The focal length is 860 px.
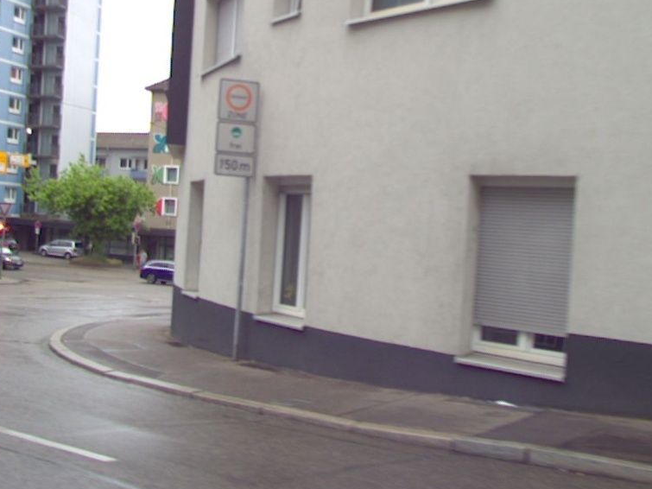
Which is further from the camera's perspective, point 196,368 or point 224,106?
point 224,106

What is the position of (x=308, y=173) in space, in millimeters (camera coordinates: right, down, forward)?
(-249, -959, 12024)

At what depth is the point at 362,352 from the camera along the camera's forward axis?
34.9ft

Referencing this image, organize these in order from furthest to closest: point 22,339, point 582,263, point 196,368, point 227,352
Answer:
point 22,339
point 227,352
point 196,368
point 582,263

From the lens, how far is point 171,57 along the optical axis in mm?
16657

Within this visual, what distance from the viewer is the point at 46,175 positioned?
68945 millimetres

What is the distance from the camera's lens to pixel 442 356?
9806mm

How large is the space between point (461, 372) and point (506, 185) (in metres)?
2.06

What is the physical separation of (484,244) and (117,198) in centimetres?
6173

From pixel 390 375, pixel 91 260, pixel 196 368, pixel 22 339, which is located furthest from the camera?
pixel 91 260

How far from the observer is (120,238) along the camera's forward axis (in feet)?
252

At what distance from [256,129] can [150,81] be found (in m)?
66.8

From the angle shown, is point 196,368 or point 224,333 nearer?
point 196,368

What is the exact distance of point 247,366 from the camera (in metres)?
11.8

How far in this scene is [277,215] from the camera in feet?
41.2

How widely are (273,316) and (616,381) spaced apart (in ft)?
17.8

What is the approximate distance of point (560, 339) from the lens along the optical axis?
9632mm

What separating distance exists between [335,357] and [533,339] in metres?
2.69

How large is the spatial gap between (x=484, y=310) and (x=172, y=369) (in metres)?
4.44

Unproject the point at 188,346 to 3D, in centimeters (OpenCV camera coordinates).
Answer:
(-231, 167, 1434)

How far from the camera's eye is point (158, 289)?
42.9 meters

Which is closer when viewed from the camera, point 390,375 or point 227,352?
point 390,375

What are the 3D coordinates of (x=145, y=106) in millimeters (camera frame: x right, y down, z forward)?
(-16095, -11940, 75959)
